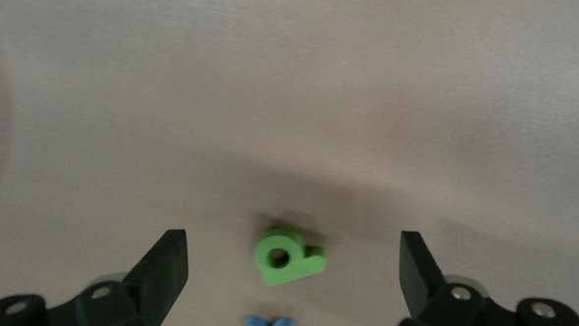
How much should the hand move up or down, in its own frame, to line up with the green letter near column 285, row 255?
A correction of 11 mm down.

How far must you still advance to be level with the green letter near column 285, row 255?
About 22 mm.

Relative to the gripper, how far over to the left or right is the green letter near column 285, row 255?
Should be 6 mm left.

